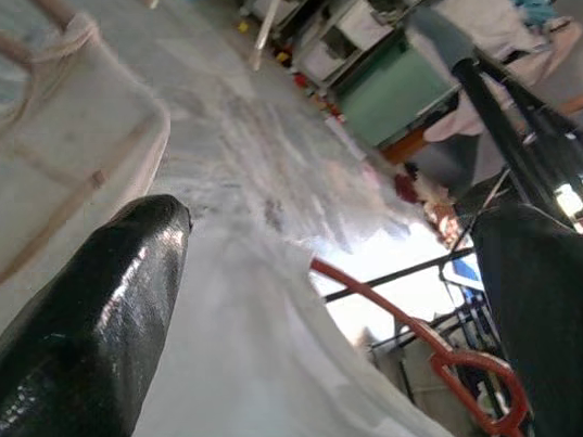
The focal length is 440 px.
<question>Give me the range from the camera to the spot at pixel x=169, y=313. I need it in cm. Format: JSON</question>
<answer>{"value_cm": 8.8}</answer>
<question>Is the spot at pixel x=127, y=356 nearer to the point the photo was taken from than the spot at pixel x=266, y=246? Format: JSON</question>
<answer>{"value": true}</answer>
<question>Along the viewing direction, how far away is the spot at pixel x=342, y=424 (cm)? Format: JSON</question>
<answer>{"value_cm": 26.5}</answer>
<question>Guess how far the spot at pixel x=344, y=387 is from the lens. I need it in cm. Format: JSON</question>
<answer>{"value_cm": 27.2}</answer>
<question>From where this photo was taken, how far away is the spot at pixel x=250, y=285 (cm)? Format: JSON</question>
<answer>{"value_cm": 26.6}</answer>
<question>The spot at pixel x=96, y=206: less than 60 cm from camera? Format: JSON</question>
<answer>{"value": true}</answer>
